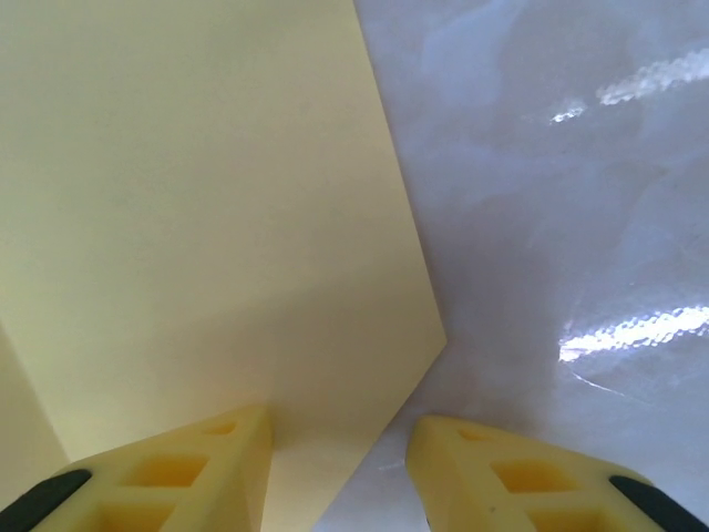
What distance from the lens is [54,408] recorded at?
0.102 metres

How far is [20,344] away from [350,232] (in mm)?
81

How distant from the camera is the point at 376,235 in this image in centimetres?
7.7

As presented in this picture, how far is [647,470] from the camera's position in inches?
3.25

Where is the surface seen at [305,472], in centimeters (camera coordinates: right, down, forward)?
(-0.9, 4.5, 9.6)

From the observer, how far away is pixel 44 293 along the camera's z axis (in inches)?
3.64

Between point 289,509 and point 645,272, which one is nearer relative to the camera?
point 645,272

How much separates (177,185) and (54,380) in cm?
5.8

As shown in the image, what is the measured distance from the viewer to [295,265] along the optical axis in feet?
0.267

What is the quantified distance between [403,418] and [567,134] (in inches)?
2.34

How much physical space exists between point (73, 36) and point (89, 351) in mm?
63

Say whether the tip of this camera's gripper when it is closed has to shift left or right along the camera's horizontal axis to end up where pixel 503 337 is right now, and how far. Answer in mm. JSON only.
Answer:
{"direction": "right", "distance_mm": 28}

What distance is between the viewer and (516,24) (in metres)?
0.064

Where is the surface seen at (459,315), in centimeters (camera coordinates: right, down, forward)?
(2.0, 0.8, 7.9)

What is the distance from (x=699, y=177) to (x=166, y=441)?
0.096m

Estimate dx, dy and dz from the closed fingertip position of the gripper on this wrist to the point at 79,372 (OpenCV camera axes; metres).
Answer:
(-0.061, -0.011, 0.004)

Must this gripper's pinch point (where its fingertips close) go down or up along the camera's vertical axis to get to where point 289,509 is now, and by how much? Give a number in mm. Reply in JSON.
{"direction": "down", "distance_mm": 21}

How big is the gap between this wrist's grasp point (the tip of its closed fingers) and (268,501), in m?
0.027

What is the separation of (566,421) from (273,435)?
59 millimetres

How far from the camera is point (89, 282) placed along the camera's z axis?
0.090 m

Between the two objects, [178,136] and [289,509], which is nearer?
[178,136]

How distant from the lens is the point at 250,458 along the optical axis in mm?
76

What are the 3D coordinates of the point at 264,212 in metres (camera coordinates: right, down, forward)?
(-0.015, -0.010, 0.079)

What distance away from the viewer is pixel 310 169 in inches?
2.98

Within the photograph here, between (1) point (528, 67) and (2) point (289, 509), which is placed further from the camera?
(2) point (289, 509)
